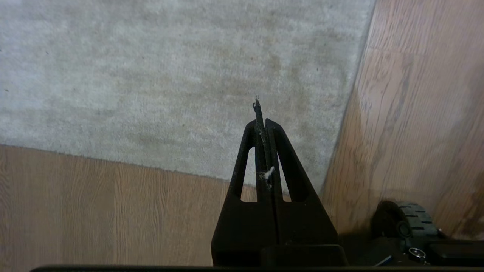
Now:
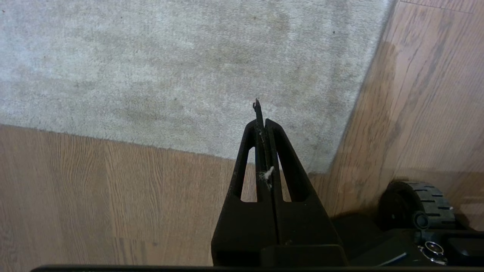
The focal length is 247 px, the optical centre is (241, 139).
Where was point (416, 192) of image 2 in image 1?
[401, 208]
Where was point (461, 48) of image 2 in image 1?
[423, 83]
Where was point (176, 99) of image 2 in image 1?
[184, 125]
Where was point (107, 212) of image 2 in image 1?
[111, 235]
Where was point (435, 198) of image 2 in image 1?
[418, 214]
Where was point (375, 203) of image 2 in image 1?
[367, 224]
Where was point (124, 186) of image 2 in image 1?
[130, 208]
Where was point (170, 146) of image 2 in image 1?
[175, 168]
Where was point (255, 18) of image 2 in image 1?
[252, 58]
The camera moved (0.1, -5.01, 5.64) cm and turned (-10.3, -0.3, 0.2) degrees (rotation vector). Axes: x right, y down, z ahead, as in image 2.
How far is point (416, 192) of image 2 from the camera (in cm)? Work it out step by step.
In image 1: (401, 208)
Lens distortion: small
Corrected for the turn = (401, 208) rotated by (10.3, 0.3, -0.2) degrees = (398, 162)
Shift in y = 162 − 192 = -30 px
Pixels from centre = 162 − 139 = 23 px
Depth = (focal length × move down − pixels from centre × move ahead) / shift = (247 × (-5.01) − 23 × 5.64) / (-30) = (-1237.47 − 129.72) / (-30) = -1367.19 / (-30) = 45.6 cm
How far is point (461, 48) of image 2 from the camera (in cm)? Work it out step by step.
In image 1: (423, 83)
Lens distortion: small
Corrected for the turn = (423, 83) rotated by (10.3, 0.3, -0.2) degrees = (436, 33)
Shift in x = 436 − 461 = -25 px
Pixels from centre = 436 − 241 = 195 px
Depth = (focal length × move right − pixels from centre × move ahead) / shift = (247 × 0.1 − 195 × 5.64) / (-25) = (24.7 − 1099.8) / (-25) = -1075.1 / (-25) = 43.0 cm
